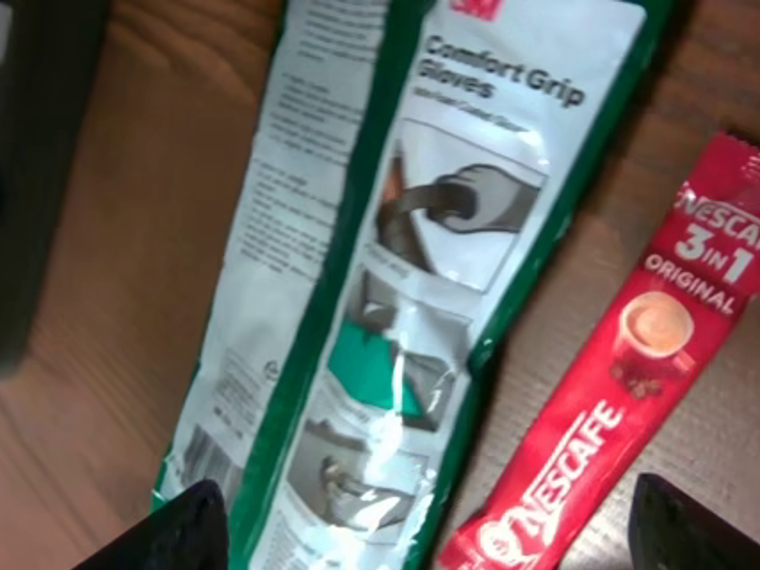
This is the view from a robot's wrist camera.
- Between the barcode and the image centre, which has the smaller pixel x-coordinate, the object or the centre?
- the object
- Rotate this picture by 180°. Which side is the barcode on relative to the packet seen at <753, 207>, right or left?
- right
- Does the barcode fall short of being as far from the camera as the packet seen at <753, 207>?
- no
- Should a centred tool travel towards or away from the left side of the frame to grab the packet seen at <753, 207>?
- away from
- Would the camera flash's light be weaker by the time it reached the packet seen at <753, 207> than at the barcode?
- no
